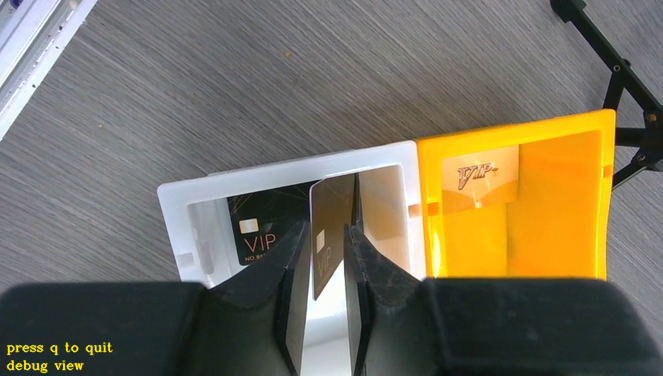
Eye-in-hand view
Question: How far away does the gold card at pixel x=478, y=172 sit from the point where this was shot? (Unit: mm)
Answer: Roughly 242 mm

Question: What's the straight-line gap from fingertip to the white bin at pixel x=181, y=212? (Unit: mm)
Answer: Roughly 63 mm

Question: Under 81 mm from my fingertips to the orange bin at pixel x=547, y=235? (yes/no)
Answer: No

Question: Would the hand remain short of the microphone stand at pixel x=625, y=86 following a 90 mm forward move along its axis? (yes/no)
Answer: Yes

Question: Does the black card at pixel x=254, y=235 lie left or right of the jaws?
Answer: Left

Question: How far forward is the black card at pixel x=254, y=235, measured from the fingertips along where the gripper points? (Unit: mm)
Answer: Roughly 35 mm

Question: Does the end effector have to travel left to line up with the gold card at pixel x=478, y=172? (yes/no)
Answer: No

